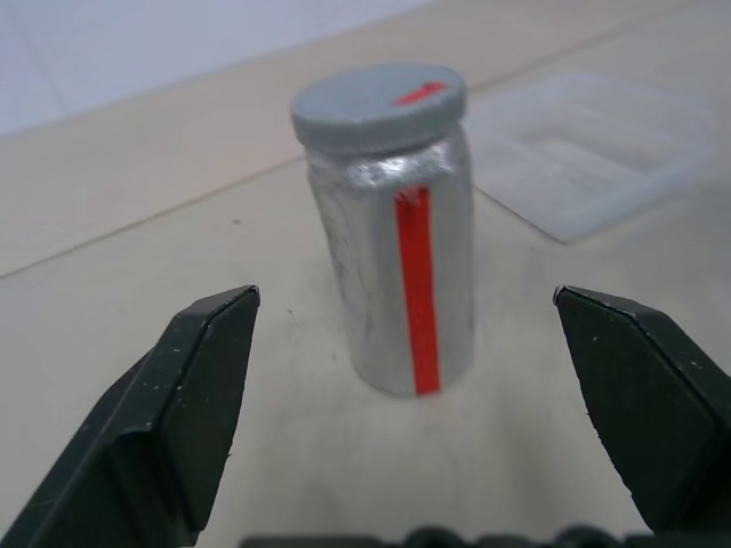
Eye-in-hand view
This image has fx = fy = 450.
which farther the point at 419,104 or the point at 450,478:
The point at 450,478
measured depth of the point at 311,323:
210 mm
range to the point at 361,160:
122 mm
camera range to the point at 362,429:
166 mm
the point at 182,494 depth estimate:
64 mm
